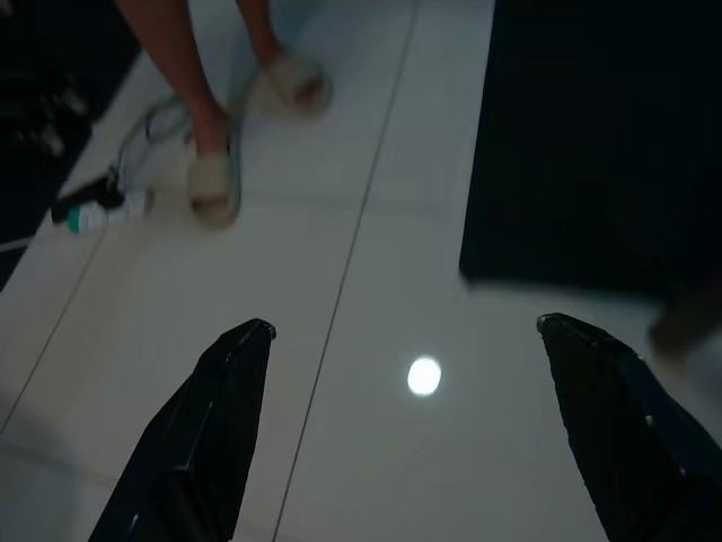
Estimate the distance from the camera to pixel (315, 132). -> 1.026 meters
Find the depth of pixel (60, 217). -> 1.091 meters
Verify: pixel (416, 26) has smaller depth from the camera than pixel (190, 403). -> Nope
Camera-to-pixel (63, 358) range? -> 0.913 meters
I'd like to know which is nearer the camera: pixel (650, 479) or pixel (85, 306). -> Pixel (650, 479)
